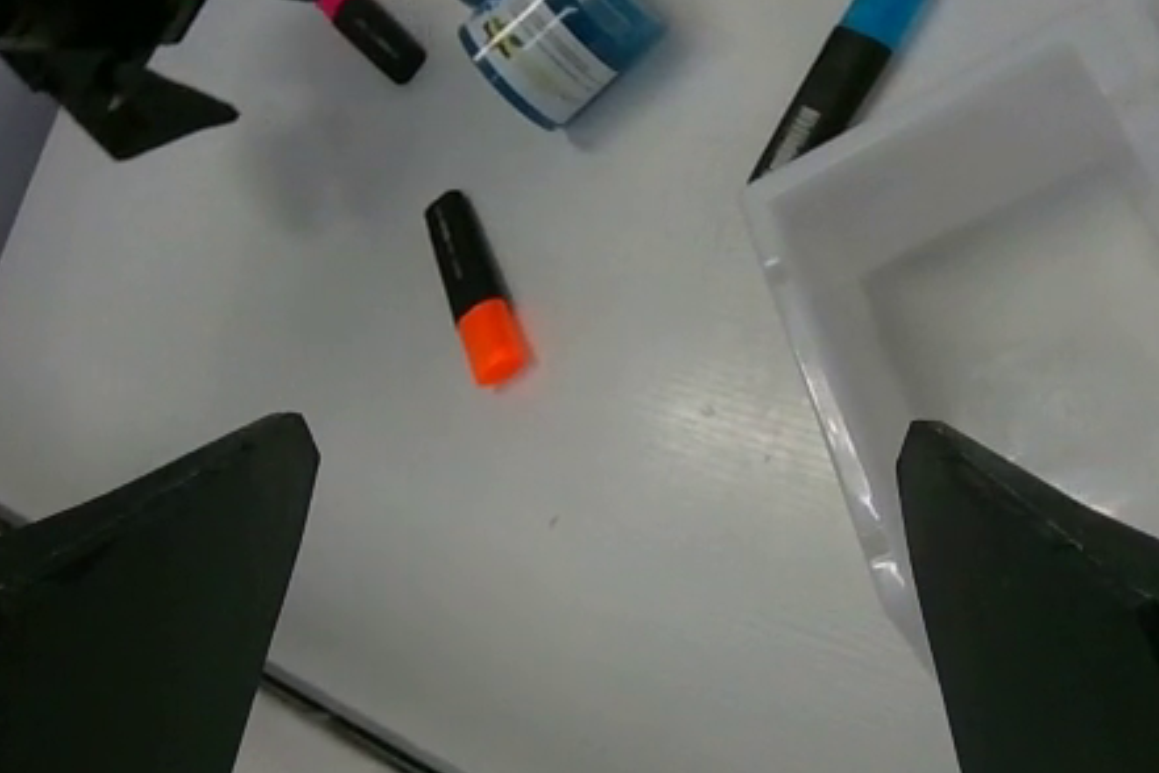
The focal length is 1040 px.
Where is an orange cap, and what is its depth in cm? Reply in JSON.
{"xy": [492, 335], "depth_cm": 46.2}
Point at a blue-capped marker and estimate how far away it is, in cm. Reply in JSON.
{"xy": [889, 6], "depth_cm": 40.2}
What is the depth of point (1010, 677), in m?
0.10
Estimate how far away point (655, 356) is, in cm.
43.0
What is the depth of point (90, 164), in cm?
71.8
